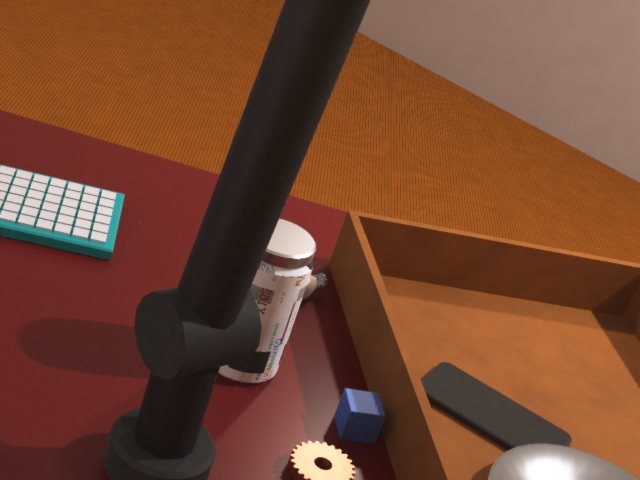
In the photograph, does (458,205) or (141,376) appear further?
(458,205)

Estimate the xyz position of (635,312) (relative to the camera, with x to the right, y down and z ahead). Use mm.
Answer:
(390, 90, 1427)

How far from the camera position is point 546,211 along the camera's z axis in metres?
3.940

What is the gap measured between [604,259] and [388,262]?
0.892ft

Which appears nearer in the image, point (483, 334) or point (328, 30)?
point (328, 30)

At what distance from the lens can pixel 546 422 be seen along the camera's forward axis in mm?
1180

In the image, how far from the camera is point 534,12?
4.528 meters

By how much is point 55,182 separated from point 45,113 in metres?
2.248

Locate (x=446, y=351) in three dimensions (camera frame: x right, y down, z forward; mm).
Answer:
(137, 121, 1256)

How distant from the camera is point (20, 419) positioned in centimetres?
96.8

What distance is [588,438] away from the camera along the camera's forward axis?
1.193 meters

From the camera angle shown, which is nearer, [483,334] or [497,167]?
[483,334]

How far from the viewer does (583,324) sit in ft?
4.605

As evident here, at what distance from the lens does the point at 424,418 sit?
1011 millimetres

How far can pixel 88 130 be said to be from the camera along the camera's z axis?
344.2cm

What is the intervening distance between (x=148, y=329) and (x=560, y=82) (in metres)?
3.871

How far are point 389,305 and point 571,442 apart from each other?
0.234 metres
